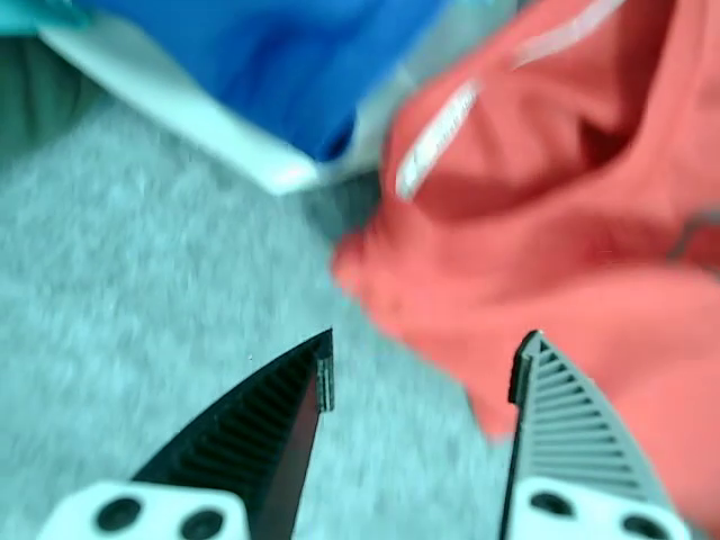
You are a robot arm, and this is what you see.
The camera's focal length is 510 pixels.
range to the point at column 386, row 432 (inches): 7.9
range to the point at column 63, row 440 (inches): 7.6
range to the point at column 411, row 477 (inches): 8.2
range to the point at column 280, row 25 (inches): 5.3
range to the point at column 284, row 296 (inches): 7.2
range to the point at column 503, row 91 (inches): 6.1
